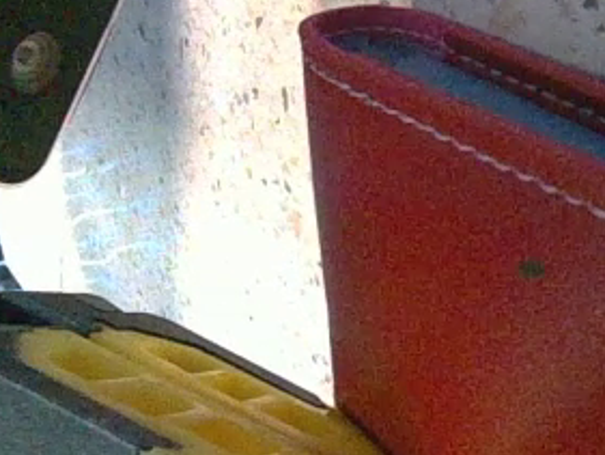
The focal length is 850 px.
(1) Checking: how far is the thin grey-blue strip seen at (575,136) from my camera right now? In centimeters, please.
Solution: 8.4 centimeters.
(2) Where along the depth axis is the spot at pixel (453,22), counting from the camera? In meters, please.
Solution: 0.101 meters.
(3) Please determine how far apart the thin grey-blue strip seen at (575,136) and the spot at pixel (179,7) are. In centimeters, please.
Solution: 12.1 centimeters.
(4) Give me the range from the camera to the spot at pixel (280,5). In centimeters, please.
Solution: 14.5 centimeters.
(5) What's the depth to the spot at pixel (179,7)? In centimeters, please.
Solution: 18.7 centimeters.
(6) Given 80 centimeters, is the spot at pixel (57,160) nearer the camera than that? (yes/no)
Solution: Yes.
